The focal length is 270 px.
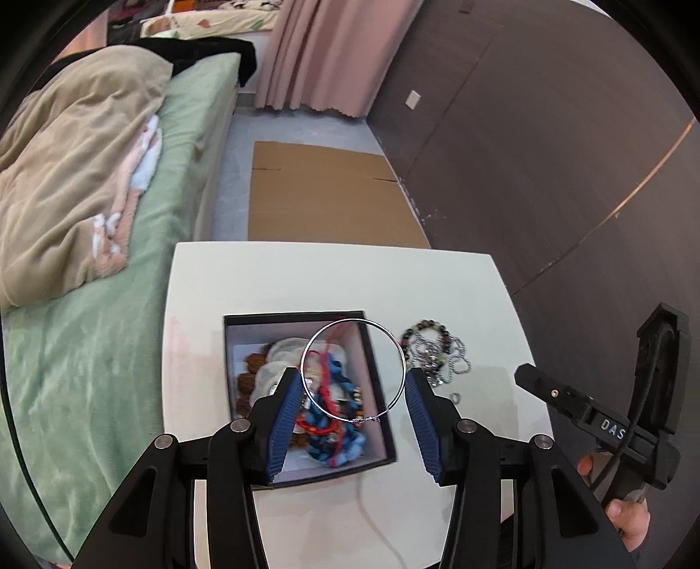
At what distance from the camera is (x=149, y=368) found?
185mm

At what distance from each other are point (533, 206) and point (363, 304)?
0.652 metres

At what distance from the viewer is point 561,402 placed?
5.18 inches

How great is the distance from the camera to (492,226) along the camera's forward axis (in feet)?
2.466

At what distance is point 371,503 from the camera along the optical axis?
0.612ft

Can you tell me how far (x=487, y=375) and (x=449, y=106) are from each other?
1054mm

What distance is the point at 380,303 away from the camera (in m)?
0.287

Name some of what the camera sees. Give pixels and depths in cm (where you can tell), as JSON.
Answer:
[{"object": "small ring", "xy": [455, 397]}, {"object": "thin silver bangle", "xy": [353, 370]}, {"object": "beaded bracelet", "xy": [422, 333]}, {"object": "black box", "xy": [376, 381], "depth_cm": 19.0}, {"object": "silver chain", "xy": [455, 363]}, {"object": "white table", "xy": [306, 276], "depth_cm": 27.3}]

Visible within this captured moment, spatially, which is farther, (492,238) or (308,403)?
(492,238)

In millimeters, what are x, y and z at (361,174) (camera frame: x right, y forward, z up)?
(41, 1146, 598)

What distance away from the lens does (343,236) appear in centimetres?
92.8

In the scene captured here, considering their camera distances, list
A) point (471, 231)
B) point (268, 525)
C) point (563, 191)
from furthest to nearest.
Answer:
point (471, 231)
point (563, 191)
point (268, 525)

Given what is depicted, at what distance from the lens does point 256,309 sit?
0.238 metres

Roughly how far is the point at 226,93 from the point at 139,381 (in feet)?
2.776

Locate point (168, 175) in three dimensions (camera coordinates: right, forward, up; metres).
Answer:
(-0.265, 0.288, 0.185)

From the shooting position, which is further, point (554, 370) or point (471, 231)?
point (471, 231)

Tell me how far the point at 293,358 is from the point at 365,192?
103.0 cm

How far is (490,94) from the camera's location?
625 mm
